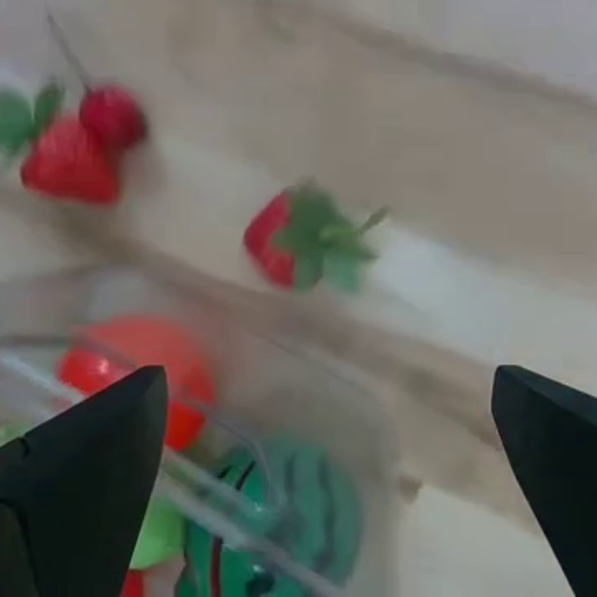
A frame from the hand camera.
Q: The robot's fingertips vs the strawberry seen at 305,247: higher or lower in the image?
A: lower
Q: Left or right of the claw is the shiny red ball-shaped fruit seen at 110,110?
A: left
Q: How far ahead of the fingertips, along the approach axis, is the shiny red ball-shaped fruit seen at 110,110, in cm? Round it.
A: 10cm
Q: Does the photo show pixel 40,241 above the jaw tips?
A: yes
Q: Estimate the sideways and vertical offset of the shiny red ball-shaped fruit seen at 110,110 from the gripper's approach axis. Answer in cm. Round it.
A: left: 8cm; up: 5cm
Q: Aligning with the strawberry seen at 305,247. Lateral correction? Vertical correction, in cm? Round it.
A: left: 1cm; up: 1cm
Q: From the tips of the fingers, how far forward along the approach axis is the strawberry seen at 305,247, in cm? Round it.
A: 7cm
